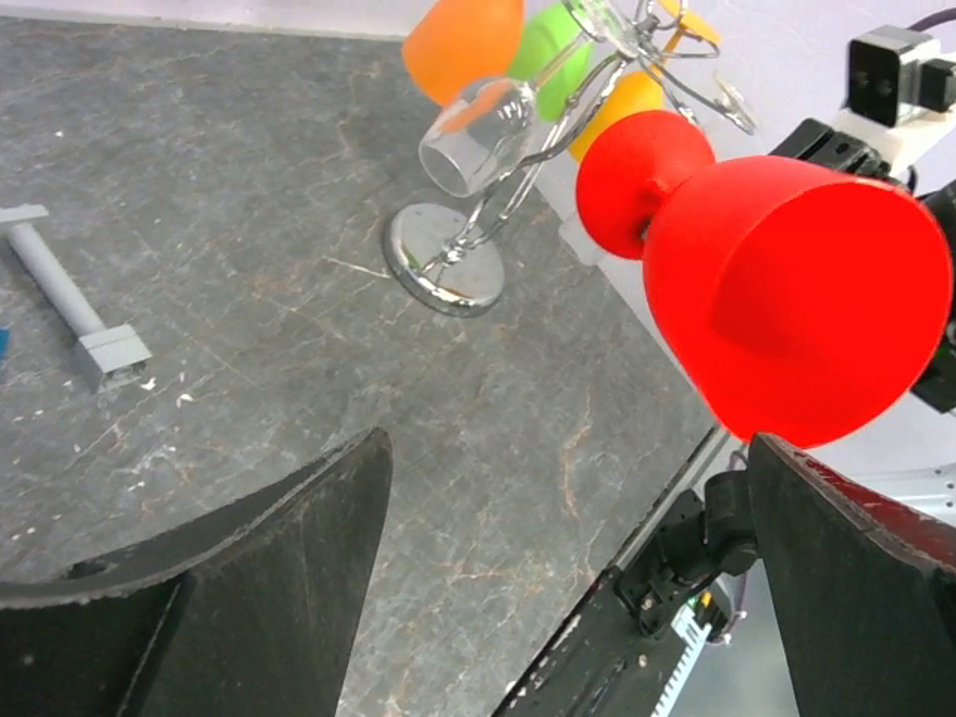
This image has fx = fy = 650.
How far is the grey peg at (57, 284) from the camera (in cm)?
42.5
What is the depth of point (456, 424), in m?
0.622
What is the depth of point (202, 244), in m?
0.545
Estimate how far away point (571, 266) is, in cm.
89.1
